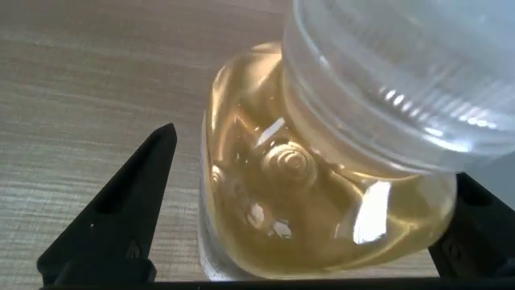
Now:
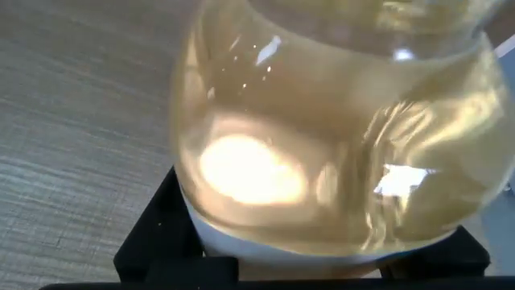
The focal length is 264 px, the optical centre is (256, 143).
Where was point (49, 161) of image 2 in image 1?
[37, 178]
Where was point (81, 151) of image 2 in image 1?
[64, 164]
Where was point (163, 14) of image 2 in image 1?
[123, 22]
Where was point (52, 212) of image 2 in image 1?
[47, 221]
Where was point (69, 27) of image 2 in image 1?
[35, 52]
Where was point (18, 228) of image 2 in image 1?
[19, 239]
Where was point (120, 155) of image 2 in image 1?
[100, 162]
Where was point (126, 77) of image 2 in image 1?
[96, 90]
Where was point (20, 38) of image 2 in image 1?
out of view
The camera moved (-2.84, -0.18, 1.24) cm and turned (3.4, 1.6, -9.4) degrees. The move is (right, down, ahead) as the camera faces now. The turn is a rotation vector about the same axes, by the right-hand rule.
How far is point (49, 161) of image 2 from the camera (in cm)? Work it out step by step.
Match in image 1: (37, 178)
Lens distortion: small
Corrected for the turn = (37, 178) rotated by (-3.4, -1.6, 9.4) degrees = (19, 157)
Shift in x = 19 − 49 = -30 px
Pixels from centre = 19 − 256 = -237 px
Depth = (focal length × move right − pixels from centre × move ahead) ÷ shift = (264 × (-2.84) − (-237) × 1.24) ÷ (-30) = (-749.76 − (-293.88)) ÷ (-30) = -455.88 ÷ (-30) = 15.2 cm
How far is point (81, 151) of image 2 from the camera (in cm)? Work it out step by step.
Match in image 1: (64, 164)
Lens distortion: small
Corrected for the turn = (64, 164) rotated by (-3.4, -1.6, 9.4) degrees = (50, 147)
Shift in x = 50 − 81 = -31 px
Pixels from centre = 50 − 256 = -206 px
Depth = (focal length × move right − pixels from centre × move ahead) ÷ shift = (264 × (-2.84) − (-206) × 1.24) ÷ (-31) = (-749.76 − (-255.44)) ÷ (-31) = -494.32 ÷ (-31) = 15.9 cm
